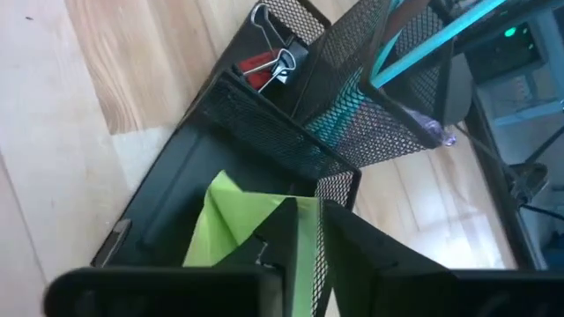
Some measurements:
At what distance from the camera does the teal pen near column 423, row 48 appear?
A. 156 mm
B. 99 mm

A.

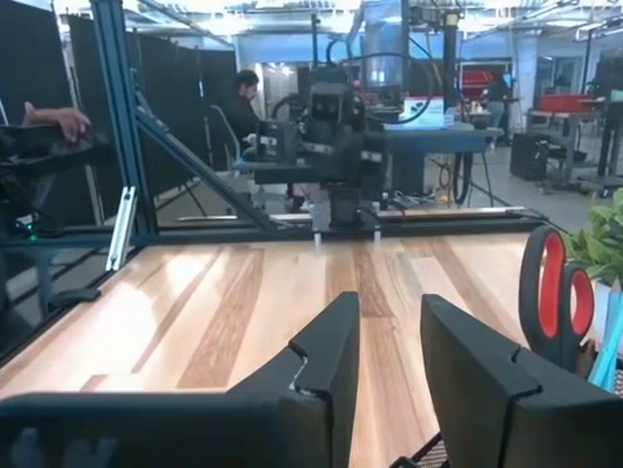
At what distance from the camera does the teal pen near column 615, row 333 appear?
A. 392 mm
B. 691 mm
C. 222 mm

C.

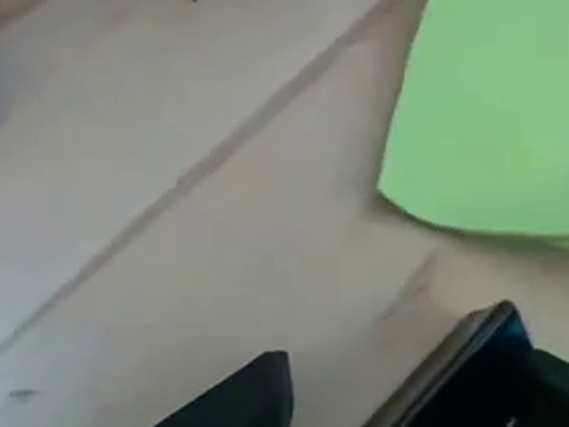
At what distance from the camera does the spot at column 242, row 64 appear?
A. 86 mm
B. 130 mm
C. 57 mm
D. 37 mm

B.

